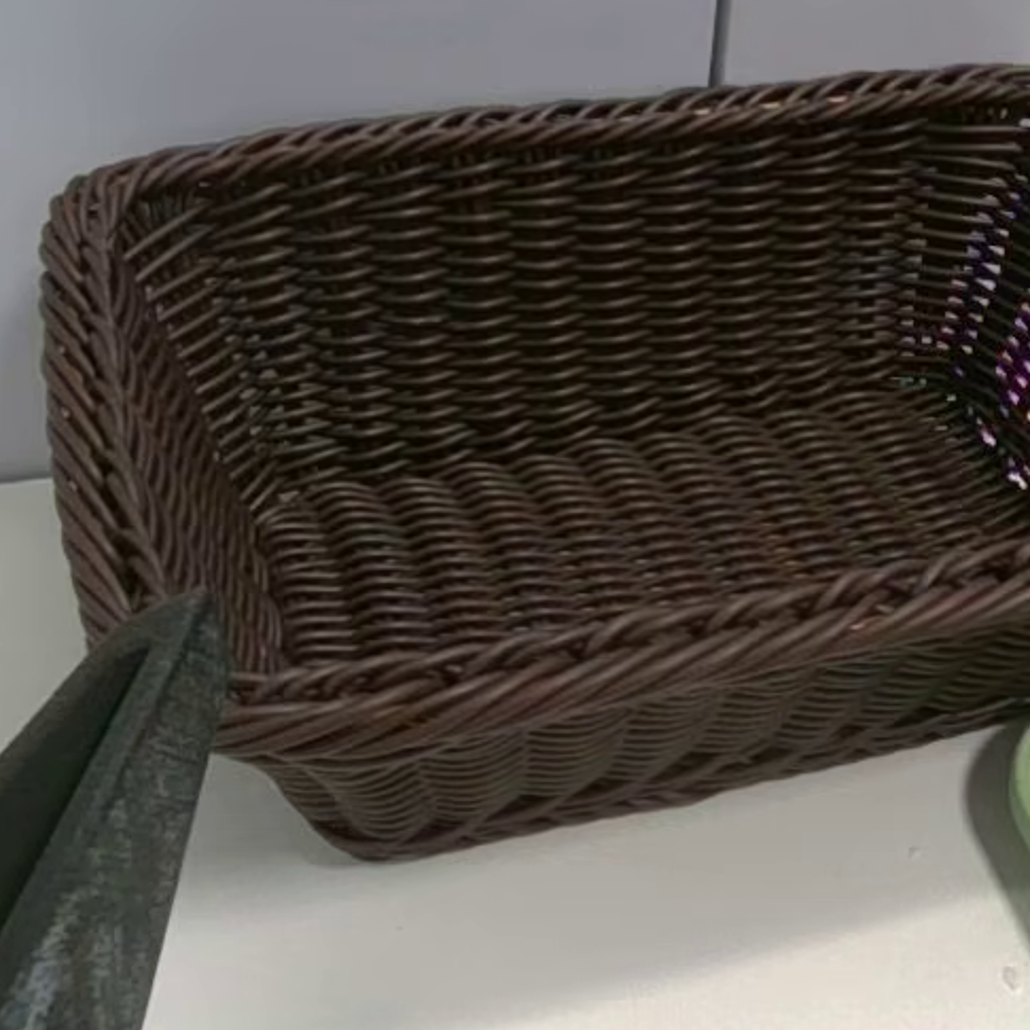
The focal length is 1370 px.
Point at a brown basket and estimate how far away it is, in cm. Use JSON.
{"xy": [702, 431], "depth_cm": 43.2}
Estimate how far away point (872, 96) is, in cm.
38.9
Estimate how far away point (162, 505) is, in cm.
30.9
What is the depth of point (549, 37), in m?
0.362
